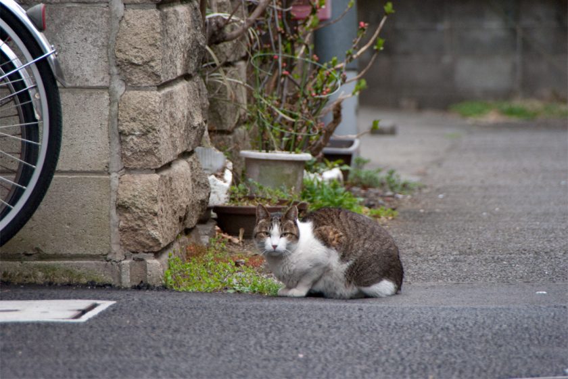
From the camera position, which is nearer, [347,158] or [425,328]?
[425,328]

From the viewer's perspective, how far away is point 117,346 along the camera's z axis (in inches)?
213

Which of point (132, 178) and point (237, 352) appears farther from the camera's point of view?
point (132, 178)

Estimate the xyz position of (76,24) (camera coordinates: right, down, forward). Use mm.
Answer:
(-911, -721, 6902)

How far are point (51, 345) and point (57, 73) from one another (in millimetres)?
1360

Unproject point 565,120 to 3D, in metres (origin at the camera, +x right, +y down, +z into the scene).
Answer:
(4.62, -1.13, 25.84)

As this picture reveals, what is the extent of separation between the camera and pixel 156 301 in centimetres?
650

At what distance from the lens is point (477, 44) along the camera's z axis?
91.8 ft

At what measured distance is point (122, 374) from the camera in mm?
4973

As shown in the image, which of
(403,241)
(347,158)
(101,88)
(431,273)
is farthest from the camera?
(347,158)

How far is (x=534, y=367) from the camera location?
17.0 feet

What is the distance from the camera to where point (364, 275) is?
753 cm

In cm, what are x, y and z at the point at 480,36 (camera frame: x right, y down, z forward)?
(348, -270, 2791)

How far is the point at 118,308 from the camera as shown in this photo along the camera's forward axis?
245 inches

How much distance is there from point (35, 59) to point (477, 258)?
150 inches

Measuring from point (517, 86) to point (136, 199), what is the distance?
2164 cm

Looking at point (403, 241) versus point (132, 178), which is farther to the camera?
point (403, 241)

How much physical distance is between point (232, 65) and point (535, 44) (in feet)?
56.7

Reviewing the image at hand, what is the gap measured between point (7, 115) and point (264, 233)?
139cm

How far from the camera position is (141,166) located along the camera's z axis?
7062 mm

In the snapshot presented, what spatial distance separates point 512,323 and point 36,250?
7.59 feet

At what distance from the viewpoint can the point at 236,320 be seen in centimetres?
605

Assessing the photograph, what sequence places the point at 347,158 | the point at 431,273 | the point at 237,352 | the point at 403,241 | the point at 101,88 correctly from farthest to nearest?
1. the point at 347,158
2. the point at 403,241
3. the point at 431,273
4. the point at 101,88
5. the point at 237,352
